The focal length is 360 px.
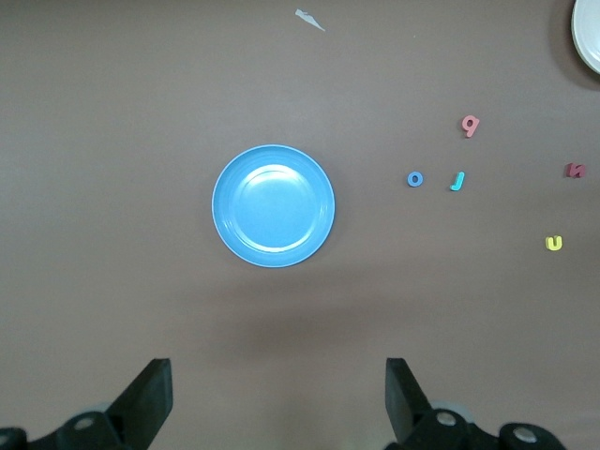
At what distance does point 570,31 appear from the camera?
58.1cm

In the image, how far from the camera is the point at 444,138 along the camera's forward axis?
59.8 cm

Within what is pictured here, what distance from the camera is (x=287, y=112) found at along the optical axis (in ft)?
1.931

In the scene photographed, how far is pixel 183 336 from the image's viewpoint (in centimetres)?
62.7

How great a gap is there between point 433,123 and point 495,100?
10.8cm

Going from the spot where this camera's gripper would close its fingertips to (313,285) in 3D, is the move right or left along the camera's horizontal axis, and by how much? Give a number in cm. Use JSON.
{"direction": "right", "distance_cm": 2.9}

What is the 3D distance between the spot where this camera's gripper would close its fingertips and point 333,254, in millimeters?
457

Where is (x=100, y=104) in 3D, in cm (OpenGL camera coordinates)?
(-32.6, 20.1, -58.1)

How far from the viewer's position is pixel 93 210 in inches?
23.64

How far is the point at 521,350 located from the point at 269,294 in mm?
458

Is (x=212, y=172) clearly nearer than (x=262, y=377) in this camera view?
Yes

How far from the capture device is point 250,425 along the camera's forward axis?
25.47 inches

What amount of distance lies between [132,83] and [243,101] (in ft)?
0.588

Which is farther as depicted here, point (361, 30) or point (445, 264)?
point (445, 264)

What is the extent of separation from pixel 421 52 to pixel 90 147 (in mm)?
559

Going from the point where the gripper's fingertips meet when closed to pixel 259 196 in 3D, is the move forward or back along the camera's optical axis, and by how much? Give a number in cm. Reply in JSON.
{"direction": "forward", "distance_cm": 43.3}

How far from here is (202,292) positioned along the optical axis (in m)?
0.619

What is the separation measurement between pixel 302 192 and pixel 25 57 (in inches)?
19.17

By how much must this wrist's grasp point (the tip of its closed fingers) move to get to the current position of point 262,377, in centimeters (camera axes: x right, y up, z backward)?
(-6.2, -19.9, -47.3)

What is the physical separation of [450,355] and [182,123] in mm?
606

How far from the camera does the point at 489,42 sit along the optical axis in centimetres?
58.1

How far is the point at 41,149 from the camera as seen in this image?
58.8 centimetres

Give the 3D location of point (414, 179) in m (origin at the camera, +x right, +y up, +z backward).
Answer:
(0.186, 0.082, -0.602)

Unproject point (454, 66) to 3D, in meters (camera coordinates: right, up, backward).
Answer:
(0.245, 0.264, -0.584)

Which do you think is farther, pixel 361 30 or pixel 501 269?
pixel 501 269
